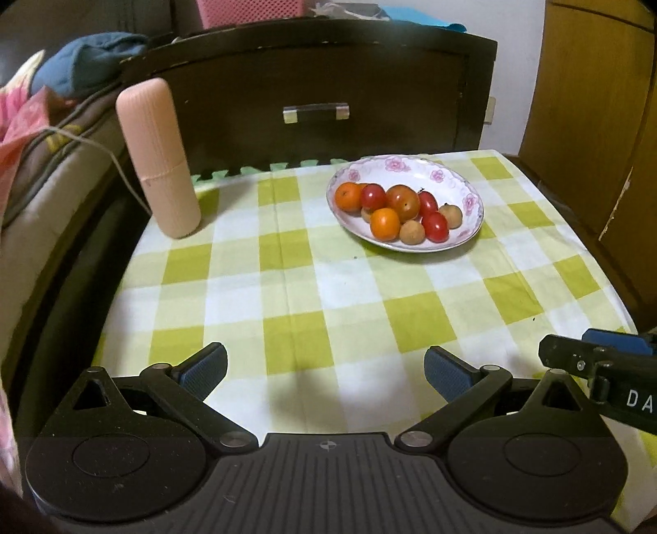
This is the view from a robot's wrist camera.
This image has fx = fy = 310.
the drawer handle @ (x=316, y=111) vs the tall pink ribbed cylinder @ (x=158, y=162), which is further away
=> The drawer handle
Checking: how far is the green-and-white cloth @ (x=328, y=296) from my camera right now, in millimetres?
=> ~293 mm
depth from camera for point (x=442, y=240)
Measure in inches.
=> ~12.3 in
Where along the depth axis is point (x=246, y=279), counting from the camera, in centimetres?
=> ~30.6 cm
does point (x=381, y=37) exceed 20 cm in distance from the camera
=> Yes
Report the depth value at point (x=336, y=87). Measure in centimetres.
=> ~37.1 cm
